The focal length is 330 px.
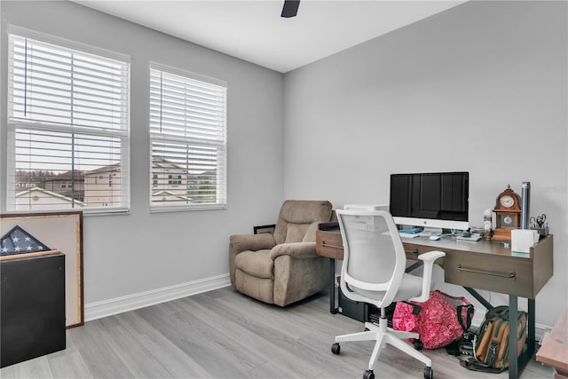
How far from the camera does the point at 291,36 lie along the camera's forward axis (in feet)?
10.9

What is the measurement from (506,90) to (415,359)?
210cm

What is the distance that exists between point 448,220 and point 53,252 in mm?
2976

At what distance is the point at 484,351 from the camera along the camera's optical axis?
6.88ft

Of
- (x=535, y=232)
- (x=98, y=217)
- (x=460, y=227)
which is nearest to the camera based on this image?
(x=535, y=232)

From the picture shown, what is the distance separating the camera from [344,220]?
2.18 meters

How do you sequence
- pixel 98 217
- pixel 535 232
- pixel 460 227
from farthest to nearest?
pixel 98 217 → pixel 460 227 → pixel 535 232

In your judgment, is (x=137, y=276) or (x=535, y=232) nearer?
(x=535, y=232)

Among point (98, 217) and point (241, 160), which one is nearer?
point (98, 217)

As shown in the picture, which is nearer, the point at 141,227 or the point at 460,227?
the point at 460,227

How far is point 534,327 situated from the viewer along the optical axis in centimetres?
227

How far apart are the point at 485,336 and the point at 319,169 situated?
2339mm

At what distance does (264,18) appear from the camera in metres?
2.95

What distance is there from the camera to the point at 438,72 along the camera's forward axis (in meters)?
2.90

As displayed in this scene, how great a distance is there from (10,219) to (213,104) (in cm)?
216

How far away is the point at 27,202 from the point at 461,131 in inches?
140

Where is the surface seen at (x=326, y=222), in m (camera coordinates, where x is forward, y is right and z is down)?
(3.37, 0.44, 0.34)

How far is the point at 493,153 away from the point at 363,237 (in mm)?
1394

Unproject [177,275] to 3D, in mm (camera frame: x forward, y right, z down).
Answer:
(3393, -1113, 896)

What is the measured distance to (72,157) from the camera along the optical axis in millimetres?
2748

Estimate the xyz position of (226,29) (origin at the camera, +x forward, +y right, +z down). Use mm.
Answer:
(3180, -558, -1558)

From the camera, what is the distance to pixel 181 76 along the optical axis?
3428mm

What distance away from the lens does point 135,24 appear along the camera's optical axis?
10.1 feet
